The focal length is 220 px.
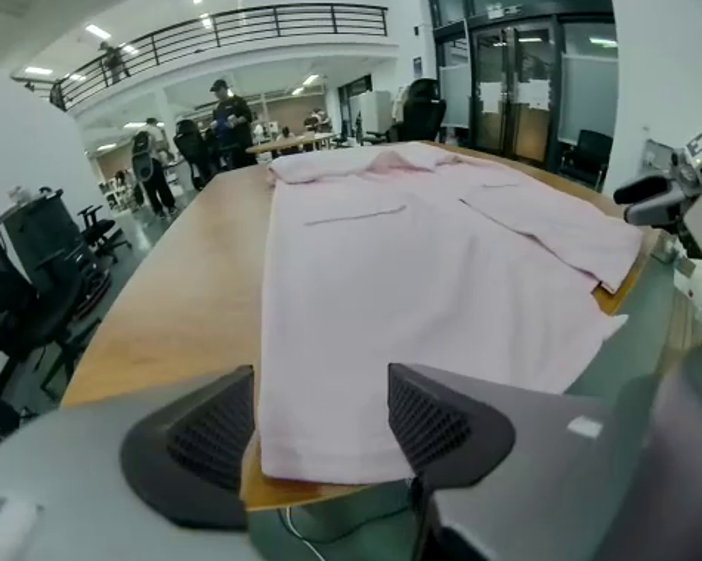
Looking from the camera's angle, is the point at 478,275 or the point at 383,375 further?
the point at 478,275

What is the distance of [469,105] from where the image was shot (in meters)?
3.32

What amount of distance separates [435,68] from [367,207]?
5613mm

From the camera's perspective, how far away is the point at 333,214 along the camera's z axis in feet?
0.98

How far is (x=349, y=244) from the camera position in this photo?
240 mm

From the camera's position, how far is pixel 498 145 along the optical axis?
10.743 feet

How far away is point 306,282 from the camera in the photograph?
19.5cm

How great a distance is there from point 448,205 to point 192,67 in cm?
551.5

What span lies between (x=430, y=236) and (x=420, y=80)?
1.74m

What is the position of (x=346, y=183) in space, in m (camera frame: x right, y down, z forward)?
(-0.006, -0.188, 0.411)

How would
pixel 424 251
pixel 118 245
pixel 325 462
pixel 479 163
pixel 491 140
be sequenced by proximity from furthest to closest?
pixel 491 140 > pixel 118 245 > pixel 479 163 > pixel 424 251 > pixel 325 462

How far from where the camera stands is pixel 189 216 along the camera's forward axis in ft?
1.25

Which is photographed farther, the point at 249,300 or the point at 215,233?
the point at 215,233

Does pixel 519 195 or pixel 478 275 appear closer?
pixel 478 275

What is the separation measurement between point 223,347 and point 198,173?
2695 mm

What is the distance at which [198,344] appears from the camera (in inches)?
5.81

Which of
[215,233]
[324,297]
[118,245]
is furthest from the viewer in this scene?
[118,245]

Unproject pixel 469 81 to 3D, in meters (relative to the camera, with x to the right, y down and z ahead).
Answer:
(2.380, -3.626, 3.092)

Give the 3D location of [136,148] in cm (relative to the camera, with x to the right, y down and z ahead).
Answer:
(-284.9, -176.6, 186.5)

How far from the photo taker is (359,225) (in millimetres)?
274

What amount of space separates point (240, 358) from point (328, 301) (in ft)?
0.26

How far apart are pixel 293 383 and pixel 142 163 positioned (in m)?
3.72

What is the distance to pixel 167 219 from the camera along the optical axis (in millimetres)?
2674
